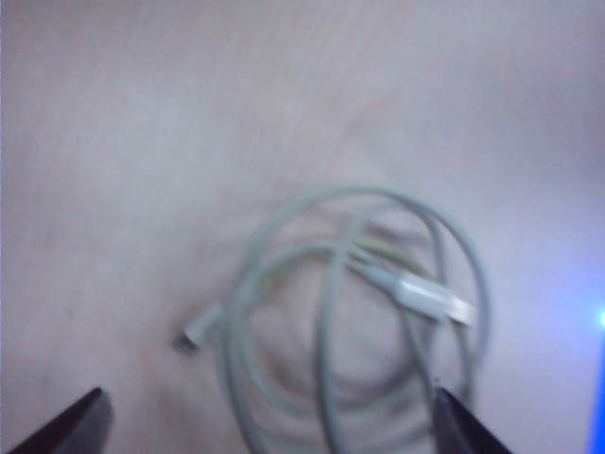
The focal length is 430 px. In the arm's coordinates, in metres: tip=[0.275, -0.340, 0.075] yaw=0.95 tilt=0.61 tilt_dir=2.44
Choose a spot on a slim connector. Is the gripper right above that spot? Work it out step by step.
Slim connector: at (194, 335)
Going straight down, the gripper lands at: (272, 358)
Gap right in the image ≈ -0.025 m
Gap up in the image ≈ 0.007 m
Image right, in the arm's axes = (cos(yaw), sin(yaw)) = (cos(0.95), sin(0.95)) = (0.582, 0.813)
Image up, in the arm's axes = (-sin(yaw), cos(yaw)) = (-0.813, 0.582)
Move = gap right × image right + gap up × image up = -0.025 × (0.582, 0.813) + 0.007 × (-0.813, 0.582) = (-0.020, -0.016) m
New position = tip + move = (0.275, -0.340) + (-0.020, -0.016) = (0.255, -0.356) m
Distance to move = √((-0.020)² + (-0.016)²) = 0.026 m
Lined up (within 0.02 m)? 0.026 ≥ 0.02, so no
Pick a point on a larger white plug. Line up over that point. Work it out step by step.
Larger white plug: at (430, 298)
Going straight down, the gripper lands at: (272, 358)
Gap right in the image ≈ 0.054 m
Gap up in the image ≈ 0.020 m
Image right, in the arm's axes = (cos(yaw), sin(yaw)) = (cos(0.95), sin(0.95)) = (0.582, 0.813)
Image up, in the arm's axes = (-sin(yaw), cos(yaw)) = (-0.813, 0.582)
Move = gap right × image right + gap up × image up = 0.054 × (0.582, 0.813) + 0.020 × (-0.813, 0.582) = (0.015, 0.056) m
New position = tip + move = (0.275, -0.340) + (0.015, 0.056) = (0.290, -0.284) m
Distance to move = √(0.015² + 0.056²) = 0.058 m
Lined up before the move (within 0.02 m)? 0.058 ≥ 0.02, so no
